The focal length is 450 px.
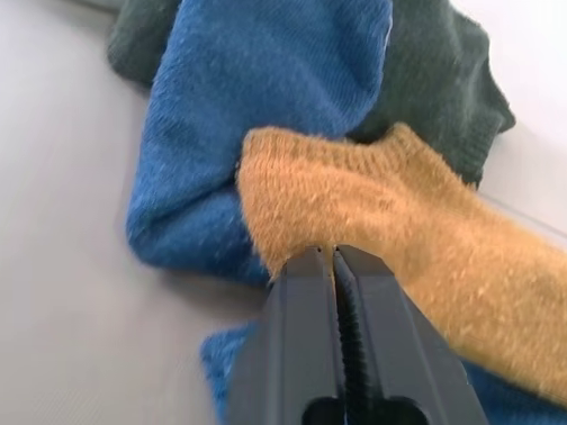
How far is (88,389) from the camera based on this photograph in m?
0.099

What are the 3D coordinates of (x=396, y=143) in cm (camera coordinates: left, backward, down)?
(-3.9, -15.1, -2.4)

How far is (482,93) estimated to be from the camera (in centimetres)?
20.3

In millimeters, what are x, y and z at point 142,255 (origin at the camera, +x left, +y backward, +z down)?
(36, -114, 11)

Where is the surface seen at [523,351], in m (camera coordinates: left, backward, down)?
(-0.063, -0.112, 0.036)

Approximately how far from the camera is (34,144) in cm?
12.9

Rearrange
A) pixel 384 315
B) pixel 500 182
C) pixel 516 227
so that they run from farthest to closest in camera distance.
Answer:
1. pixel 500 182
2. pixel 516 227
3. pixel 384 315

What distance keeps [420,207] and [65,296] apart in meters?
0.103

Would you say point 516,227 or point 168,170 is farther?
point 516,227

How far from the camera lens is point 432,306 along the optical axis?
0.362 feet

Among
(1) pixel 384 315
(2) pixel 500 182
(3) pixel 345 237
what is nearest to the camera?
(1) pixel 384 315

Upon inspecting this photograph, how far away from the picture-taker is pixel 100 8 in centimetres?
17.1

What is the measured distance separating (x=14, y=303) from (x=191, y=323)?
0.042 metres

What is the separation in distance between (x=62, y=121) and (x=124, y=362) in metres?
0.077

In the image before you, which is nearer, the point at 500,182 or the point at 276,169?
the point at 276,169

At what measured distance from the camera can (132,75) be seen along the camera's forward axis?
0.154 metres

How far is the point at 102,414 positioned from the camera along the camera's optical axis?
0.319 ft

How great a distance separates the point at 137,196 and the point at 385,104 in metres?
0.109

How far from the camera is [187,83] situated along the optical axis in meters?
0.122

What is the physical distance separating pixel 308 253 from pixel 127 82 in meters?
0.101

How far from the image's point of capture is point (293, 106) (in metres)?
0.137

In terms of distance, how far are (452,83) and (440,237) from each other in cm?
9.6
